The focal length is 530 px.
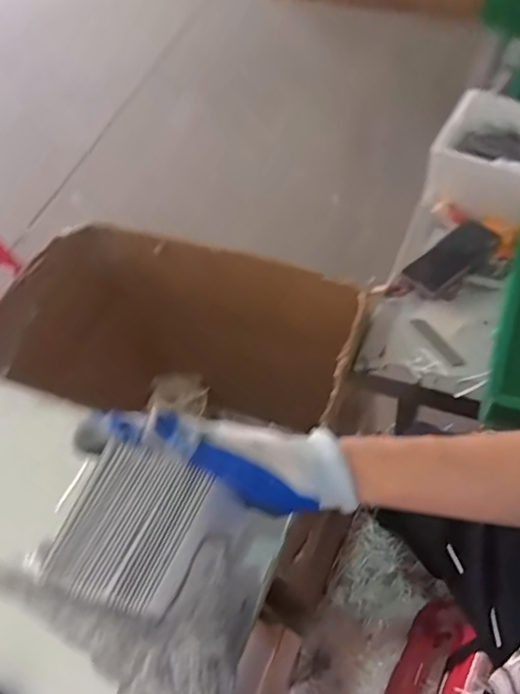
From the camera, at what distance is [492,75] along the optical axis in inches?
50.56

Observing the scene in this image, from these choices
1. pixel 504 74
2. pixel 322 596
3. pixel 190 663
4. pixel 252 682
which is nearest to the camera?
pixel 190 663

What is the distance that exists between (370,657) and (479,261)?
0.734 metres

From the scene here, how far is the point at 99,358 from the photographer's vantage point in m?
1.205

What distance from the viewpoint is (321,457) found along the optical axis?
0.307 meters

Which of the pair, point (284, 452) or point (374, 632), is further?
point (374, 632)

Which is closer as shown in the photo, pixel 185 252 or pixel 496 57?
pixel 185 252

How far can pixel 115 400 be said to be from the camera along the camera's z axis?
1.277 m

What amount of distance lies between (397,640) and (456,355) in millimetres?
553

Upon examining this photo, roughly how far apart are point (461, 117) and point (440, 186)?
10.1cm

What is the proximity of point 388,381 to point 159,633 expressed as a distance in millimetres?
538

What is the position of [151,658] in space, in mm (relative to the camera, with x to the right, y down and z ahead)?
(-59, 166, 263)

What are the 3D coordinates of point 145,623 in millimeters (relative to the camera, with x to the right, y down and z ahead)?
(-63, 150, 273)

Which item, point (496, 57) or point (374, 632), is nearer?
point (374, 632)

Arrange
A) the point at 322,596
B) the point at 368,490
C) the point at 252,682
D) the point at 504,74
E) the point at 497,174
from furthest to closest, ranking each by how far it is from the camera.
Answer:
the point at 504,74
the point at 322,596
the point at 497,174
the point at 252,682
the point at 368,490

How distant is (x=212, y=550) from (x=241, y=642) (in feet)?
0.281

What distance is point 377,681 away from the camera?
0.851m

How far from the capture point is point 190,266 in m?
0.921

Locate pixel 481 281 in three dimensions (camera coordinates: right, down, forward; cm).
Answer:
(34.4, -9.8, 82.0)

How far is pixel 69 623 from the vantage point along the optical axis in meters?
0.287

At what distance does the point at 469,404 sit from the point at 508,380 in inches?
3.52

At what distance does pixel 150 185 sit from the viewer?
228.2 centimetres

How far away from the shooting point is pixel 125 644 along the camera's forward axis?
0.272 meters
